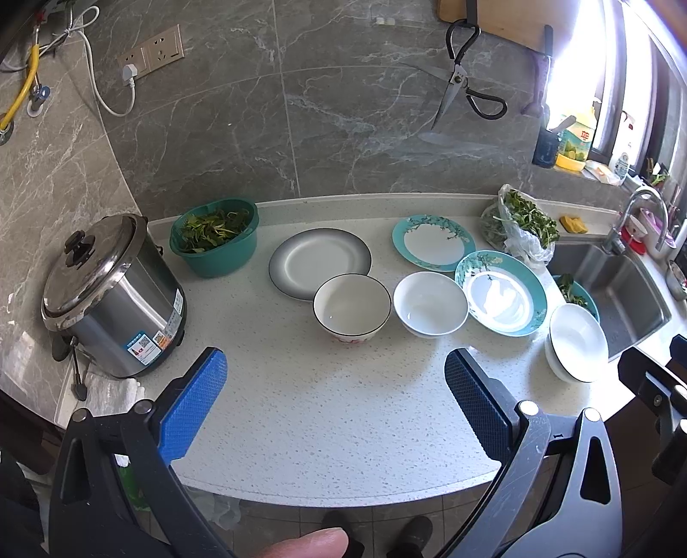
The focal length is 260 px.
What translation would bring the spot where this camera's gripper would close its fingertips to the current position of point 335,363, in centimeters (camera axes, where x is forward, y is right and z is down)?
(25.7, -0.6, 9.5)

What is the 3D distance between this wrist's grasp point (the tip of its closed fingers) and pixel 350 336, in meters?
0.26

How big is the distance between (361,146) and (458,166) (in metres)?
0.22

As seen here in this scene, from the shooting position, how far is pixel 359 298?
455mm

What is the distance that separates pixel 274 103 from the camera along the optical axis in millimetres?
394

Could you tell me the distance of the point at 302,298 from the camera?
468mm

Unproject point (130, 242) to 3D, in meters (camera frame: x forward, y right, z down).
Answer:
(0.295, -0.310, -0.055)

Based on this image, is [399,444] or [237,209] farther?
[237,209]

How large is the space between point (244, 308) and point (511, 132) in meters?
0.67

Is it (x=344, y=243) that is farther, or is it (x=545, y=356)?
(x=344, y=243)

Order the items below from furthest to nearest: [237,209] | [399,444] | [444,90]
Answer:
[237,209] > [444,90] > [399,444]

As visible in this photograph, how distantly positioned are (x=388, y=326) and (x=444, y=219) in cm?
30.9

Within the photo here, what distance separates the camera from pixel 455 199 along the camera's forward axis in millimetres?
551

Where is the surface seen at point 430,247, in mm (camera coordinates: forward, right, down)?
(532, 194, -67)

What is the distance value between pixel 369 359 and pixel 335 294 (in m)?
0.13

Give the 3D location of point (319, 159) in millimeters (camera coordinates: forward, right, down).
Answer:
(484, -39, -239)

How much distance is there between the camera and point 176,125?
1.268 feet

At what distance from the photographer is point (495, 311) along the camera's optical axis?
428 mm

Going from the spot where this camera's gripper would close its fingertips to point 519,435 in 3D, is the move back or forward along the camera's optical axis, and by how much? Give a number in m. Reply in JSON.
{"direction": "back", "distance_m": 0.081}

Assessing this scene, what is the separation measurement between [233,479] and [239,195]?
1.776 ft

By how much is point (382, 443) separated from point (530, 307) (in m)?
0.39

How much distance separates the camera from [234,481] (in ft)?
0.85

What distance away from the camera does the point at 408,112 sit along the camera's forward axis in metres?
0.41

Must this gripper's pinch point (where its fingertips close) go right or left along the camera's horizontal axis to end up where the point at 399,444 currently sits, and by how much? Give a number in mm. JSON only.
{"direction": "right", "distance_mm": 81}

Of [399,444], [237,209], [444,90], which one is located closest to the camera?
[399,444]

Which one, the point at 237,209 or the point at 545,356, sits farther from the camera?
the point at 237,209

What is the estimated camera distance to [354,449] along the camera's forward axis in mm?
294
